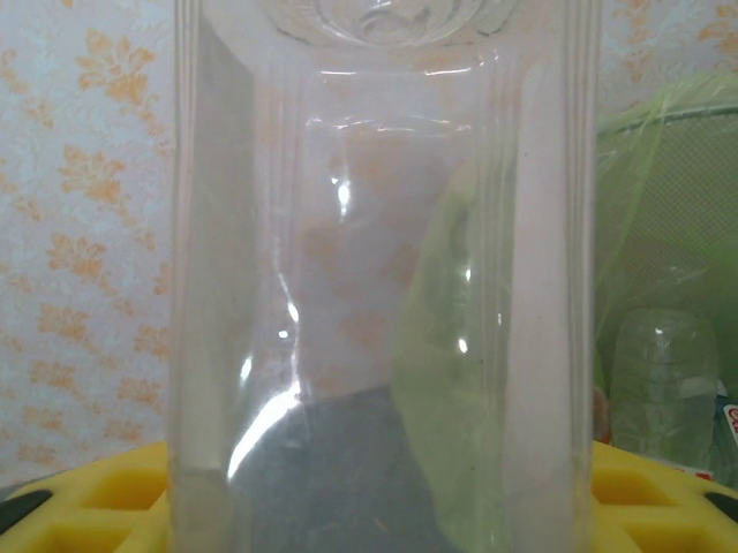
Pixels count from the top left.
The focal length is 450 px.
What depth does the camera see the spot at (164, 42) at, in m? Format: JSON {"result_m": 0.307}
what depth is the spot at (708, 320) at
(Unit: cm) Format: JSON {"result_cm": 32.7}
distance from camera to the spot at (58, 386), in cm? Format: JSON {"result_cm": 52.5}
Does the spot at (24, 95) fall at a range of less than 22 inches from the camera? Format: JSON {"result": true}
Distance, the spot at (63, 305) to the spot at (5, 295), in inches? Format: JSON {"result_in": 2.1}
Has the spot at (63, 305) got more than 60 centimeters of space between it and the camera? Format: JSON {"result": false}
